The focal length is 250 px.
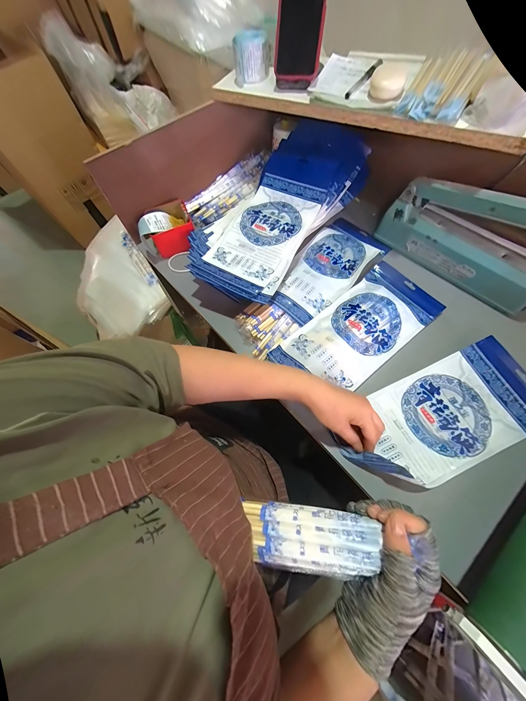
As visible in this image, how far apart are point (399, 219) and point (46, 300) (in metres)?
1.975

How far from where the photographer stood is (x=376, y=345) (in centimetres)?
43.5

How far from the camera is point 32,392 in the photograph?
18.9 cm

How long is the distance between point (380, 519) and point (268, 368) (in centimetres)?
20.5

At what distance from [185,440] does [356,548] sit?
0.199m

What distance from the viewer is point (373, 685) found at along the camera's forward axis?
0.217 m

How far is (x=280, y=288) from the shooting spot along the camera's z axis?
19.03 inches

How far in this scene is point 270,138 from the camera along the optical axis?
2.097ft

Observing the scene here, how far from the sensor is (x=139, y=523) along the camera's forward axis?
17.4 cm

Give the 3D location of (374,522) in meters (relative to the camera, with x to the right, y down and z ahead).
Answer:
(0.115, 0.177, 0.258)

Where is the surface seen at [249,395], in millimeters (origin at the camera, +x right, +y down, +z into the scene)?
(-19, 63, 351)

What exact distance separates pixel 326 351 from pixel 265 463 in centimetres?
22.7

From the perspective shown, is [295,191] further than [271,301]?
Yes

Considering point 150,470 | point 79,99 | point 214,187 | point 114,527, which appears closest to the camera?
point 114,527

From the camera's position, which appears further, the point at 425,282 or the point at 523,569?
the point at 425,282

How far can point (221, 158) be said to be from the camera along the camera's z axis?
24.11 inches

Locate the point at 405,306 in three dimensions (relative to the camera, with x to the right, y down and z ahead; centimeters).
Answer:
(26.2, -8.1, 46.0)

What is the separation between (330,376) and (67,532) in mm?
349

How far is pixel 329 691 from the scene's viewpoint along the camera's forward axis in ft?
0.746

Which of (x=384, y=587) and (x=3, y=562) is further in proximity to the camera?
(x=384, y=587)

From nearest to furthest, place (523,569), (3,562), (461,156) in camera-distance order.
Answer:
(3,562) → (523,569) → (461,156)

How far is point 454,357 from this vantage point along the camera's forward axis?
414mm

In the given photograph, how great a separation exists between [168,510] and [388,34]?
1.066 metres
